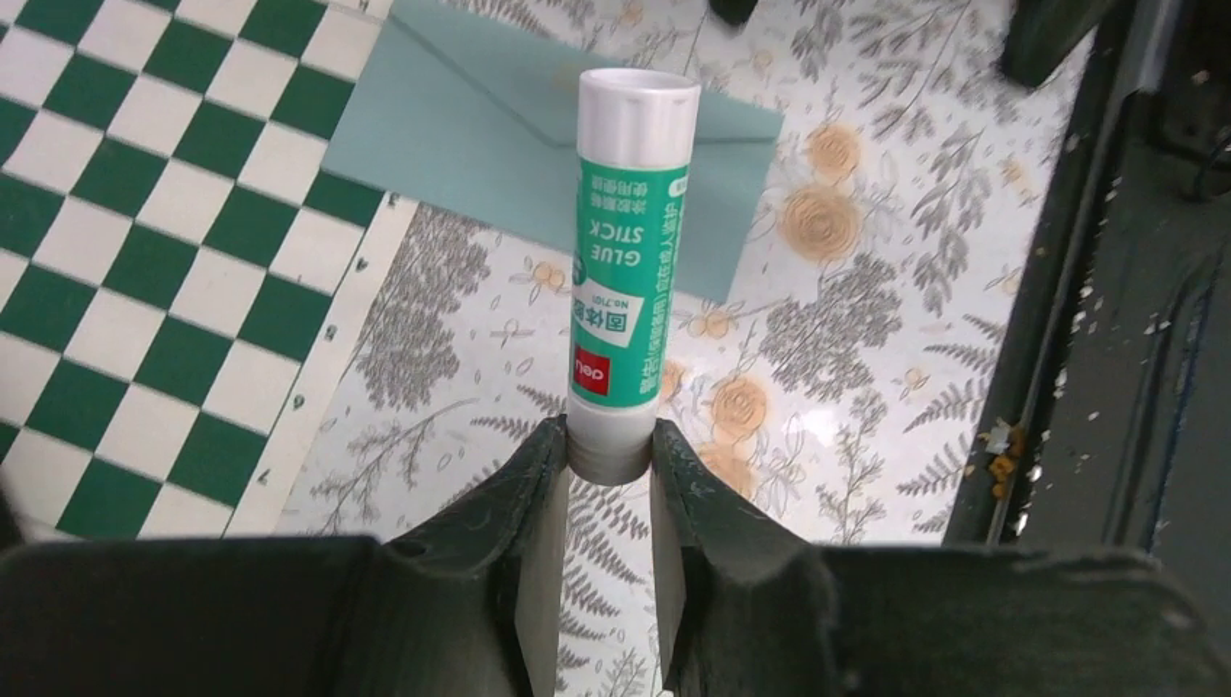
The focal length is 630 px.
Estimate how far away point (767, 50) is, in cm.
34.0
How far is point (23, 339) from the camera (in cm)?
30.2
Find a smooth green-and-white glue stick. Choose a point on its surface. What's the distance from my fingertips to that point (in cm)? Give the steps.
Where the fingertips would meet: at (609, 434), depth ≈ 14.9 cm
Smooth green-and-white glue stick: at (639, 102), depth ≈ 9.4 cm
Ahead = object depth - fingertip depth = 9.4 - 14.9 = -5.5 cm
Right of the fingertips ≈ 0.5 cm
Down from the fingertips ≈ -5.7 cm
Distance = sqrt(ahead^2 + right^2 + down^2) = sqrt((-5.5)^2 + 0.5^2 + (-5.7)^2) = 7.9 cm
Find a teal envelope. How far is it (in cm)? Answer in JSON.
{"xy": [455, 134], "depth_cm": 32.4}
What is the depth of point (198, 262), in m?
0.311
